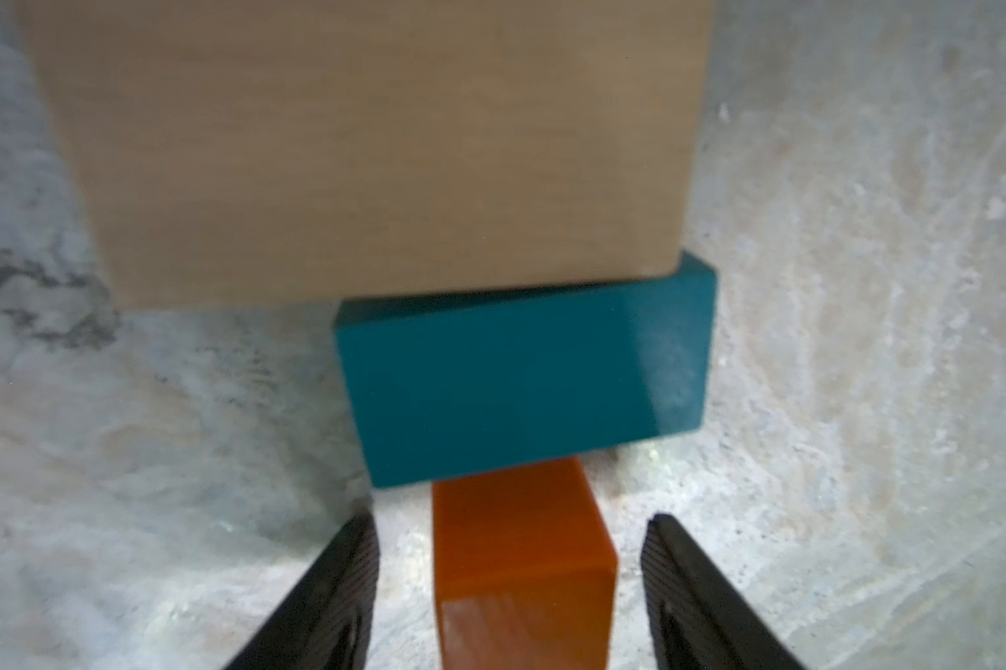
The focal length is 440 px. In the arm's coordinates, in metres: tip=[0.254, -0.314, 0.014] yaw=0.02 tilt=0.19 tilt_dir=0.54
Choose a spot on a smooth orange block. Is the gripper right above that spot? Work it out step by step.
Smooth orange block: at (538, 595)
Spot straight below the gripper: (502, 512)
Gap right in the picture ≈ 0.001 m
Gap up in the picture ≈ 0.015 m, ignoring height (the point only appears below the landing spot because of the viewpoint)
Picture right, in the arm's axes = (cos(yaw), sin(yaw)) = (cos(0.02), sin(0.02)) = (1.000, 0.020)
Picture up, in the arm's axes = (-sin(yaw), cos(yaw)) = (-0.020, 1.000)
Move = gap right · picture right + gap up · picture up = 0.001 · (1.000, 0.020) + 0.015 · (-0.020, 1.000) = (0.001, 0.015) m
New position = tip + move = (0.254, -0.314) + (0.001, 0.015) = (0.255, -0.299) m
Length of the move = √(0.001² + 0.015²) = 0.015 m
Lined up (within 0.02 m)? 0.015 < 0.02, so yes
